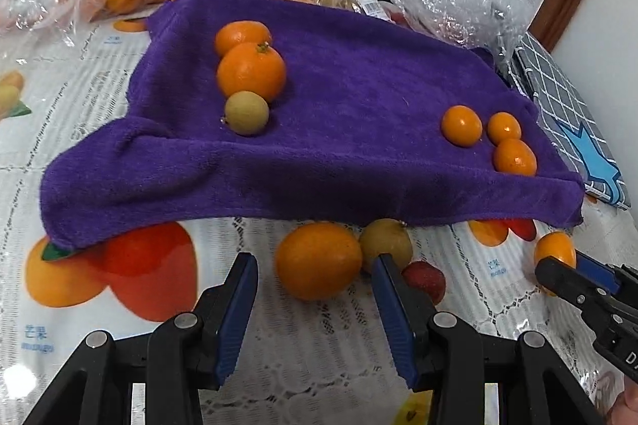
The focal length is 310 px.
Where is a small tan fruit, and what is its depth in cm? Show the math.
Location: (247, 113)
Endpoints: (225, 103), (267, 124)
Span in the image = sqrt((267 - 225)^2 + (124 - 103)^2) = 47 px
Real span: about 2.5 cm
Depth = focal length * real span / span in the image = 310 * 2.5 / 47 = 16.5 cm
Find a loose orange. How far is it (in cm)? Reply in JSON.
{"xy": [317, 261], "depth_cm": 11.4}
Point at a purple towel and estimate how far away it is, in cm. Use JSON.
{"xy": [346, 113], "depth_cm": 21.4}
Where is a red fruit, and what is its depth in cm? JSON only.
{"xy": [424, 276], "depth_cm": 12.8}
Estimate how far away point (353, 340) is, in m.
0.120
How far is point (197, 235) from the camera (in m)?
0.132
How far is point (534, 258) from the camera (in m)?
0.164
